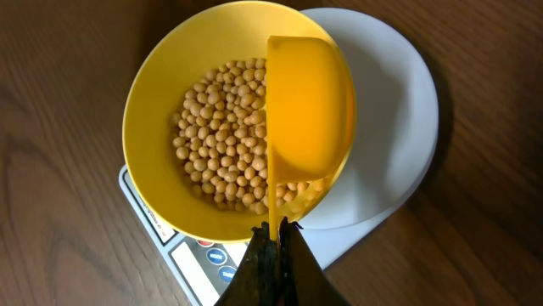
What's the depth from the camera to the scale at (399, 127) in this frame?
about 15.5 centimetres
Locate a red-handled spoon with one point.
I can't answer that: there isn't a red-handled spoon in the photo.
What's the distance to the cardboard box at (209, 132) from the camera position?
This image doesn't seem to have a cardboard box in it.
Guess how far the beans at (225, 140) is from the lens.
about 16.1 centimetres
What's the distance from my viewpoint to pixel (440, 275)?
about 17.0 centimetres
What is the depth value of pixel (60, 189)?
about 25.1 centimetres
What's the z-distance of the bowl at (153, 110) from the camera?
about 15.7 centimetres
